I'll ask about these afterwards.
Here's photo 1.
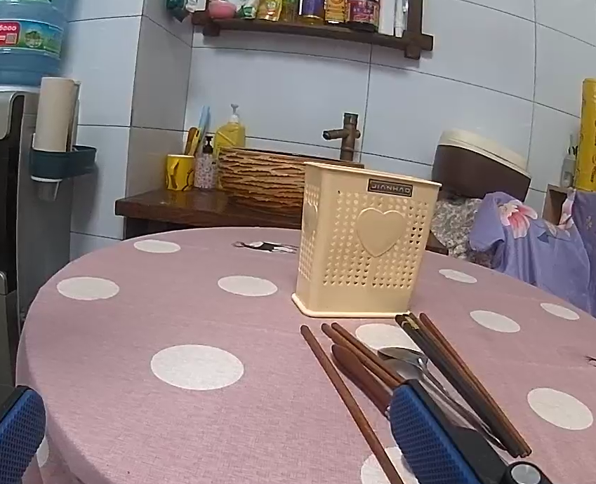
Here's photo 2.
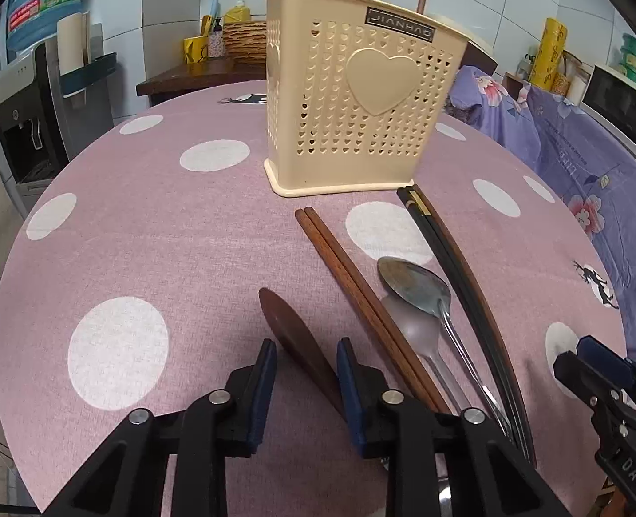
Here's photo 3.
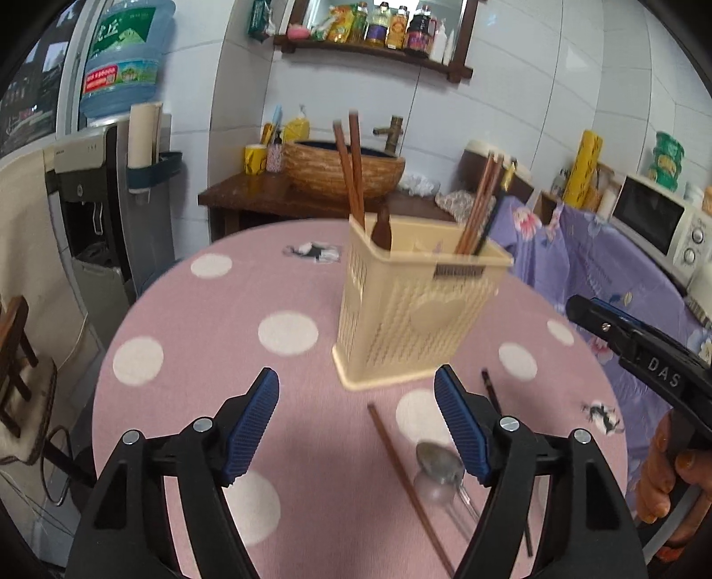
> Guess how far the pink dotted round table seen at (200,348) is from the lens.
264 mm
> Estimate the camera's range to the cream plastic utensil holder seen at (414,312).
214 mm
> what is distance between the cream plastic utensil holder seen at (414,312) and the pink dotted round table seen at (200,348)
228 mm
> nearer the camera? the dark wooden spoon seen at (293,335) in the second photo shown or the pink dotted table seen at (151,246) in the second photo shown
The dark wooden spoon
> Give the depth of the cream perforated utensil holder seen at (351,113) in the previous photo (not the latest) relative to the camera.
166 mm
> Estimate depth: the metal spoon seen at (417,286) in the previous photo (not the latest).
150 mm
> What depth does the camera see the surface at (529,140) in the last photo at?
867 mm
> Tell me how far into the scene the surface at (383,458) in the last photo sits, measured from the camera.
209 mm
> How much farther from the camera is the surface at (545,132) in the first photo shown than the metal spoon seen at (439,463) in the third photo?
1097 mm
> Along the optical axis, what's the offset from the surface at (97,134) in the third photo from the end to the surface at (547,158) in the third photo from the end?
314 mm
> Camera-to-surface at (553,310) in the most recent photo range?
481 mm
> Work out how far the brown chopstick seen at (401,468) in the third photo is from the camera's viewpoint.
202 mm
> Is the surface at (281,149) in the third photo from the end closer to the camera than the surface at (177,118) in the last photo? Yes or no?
No
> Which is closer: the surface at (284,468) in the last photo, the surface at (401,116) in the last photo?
The surface at (284,468) in the last photo
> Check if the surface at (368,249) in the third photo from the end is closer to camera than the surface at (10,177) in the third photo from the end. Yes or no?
Yes
